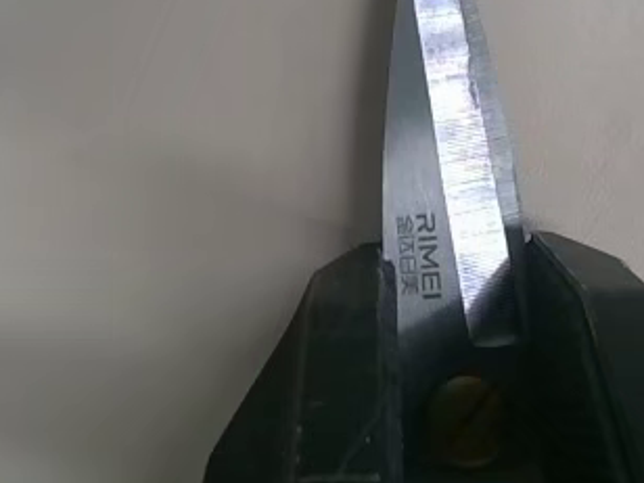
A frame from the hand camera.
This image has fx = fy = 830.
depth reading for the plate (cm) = can't see any plate
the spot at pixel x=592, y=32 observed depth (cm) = 10.2
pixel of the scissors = x=448, y=166
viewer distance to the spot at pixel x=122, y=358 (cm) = 10.0
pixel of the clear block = no clear block visible
